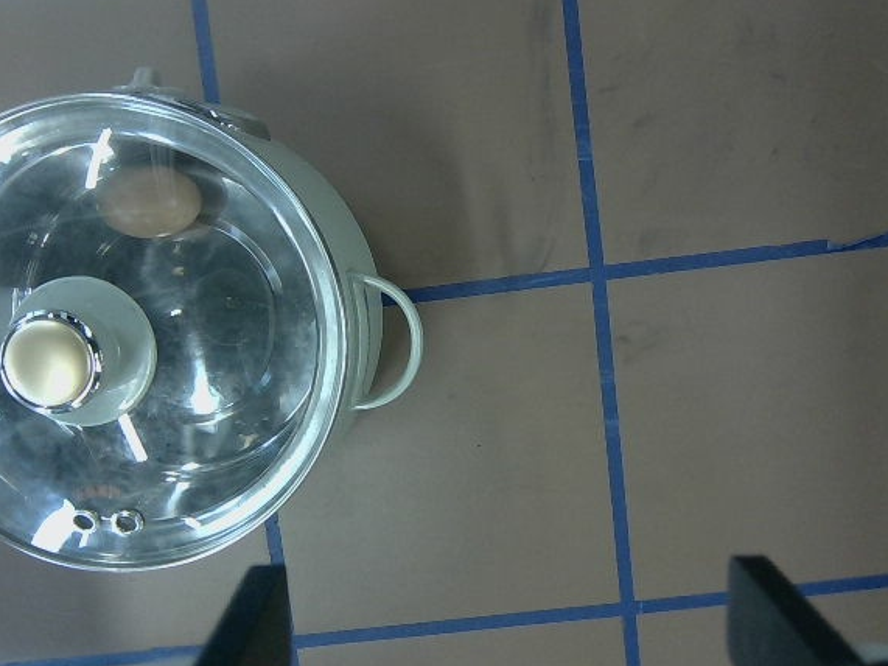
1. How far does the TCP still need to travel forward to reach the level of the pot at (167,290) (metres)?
0.285 m
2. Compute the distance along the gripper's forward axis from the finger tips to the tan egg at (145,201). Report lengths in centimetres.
26.4 cm
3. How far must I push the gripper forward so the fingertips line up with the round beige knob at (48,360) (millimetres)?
144 mm
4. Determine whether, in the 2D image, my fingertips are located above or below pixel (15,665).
Above
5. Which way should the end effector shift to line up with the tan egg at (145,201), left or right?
Left
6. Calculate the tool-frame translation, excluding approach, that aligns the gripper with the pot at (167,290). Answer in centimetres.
Left 18.5 cm, up 4.4 cm
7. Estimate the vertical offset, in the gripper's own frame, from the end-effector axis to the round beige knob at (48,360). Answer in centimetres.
Up 2.4 cm
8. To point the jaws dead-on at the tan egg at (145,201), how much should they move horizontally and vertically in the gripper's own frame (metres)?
Left 0.187 m, up 0.097 m
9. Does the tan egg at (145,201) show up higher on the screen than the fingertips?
Yes
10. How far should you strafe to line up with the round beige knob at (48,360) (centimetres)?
Left 18.0 cm
